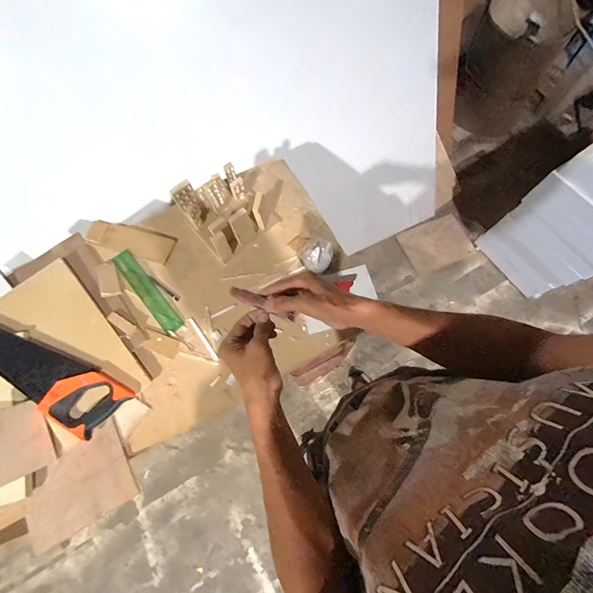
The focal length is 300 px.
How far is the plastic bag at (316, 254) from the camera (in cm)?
73.8
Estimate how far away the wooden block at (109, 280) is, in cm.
72.3
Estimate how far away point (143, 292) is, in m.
0.724
